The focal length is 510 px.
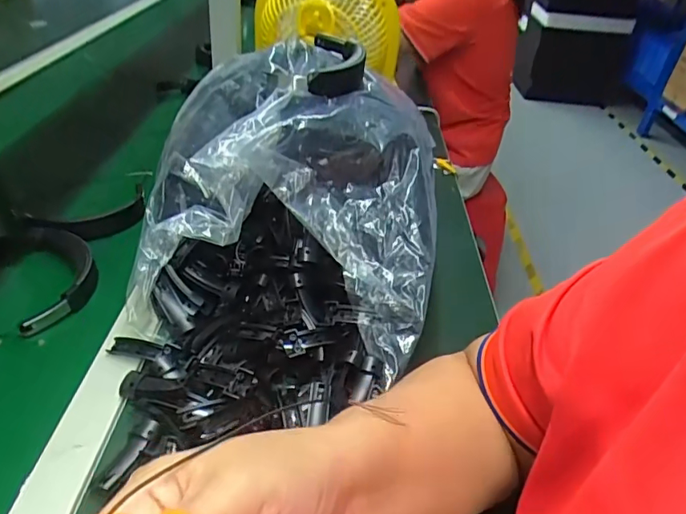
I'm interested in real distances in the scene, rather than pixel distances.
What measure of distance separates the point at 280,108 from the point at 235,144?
84 mm

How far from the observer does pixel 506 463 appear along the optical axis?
32.6 centimetres

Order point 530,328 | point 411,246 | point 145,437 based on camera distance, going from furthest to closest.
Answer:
1. point 411,246
2. point 145,437
3. point 530,328

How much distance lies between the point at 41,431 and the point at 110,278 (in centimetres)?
20.2

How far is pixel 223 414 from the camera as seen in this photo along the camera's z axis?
40.2 centimetres

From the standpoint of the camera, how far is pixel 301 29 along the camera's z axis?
760 mm

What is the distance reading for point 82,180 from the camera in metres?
1.034

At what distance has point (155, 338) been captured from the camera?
469 mm

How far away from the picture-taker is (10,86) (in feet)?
2.869

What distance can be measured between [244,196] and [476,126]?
2.807ft

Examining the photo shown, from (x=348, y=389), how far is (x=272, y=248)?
161mm

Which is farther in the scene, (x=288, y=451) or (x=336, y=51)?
(x=336, y=51)

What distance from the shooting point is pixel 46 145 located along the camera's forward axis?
99.3 centimetres

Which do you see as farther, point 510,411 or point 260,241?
point 260,241

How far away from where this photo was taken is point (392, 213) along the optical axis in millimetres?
501

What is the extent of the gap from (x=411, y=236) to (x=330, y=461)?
1.023 ft

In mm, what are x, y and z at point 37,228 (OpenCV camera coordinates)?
(-335, -32, 557)

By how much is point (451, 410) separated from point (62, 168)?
99.4 cm

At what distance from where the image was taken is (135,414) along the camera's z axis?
40.4cm

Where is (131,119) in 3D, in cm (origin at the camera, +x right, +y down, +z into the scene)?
(-43.4, -28.2, 104.5)

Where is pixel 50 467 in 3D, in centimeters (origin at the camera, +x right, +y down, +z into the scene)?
(-21.3, 15.3, 36.8)

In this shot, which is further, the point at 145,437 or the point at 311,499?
the point at 145,437

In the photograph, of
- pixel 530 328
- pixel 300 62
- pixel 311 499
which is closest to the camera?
pixel 311 499
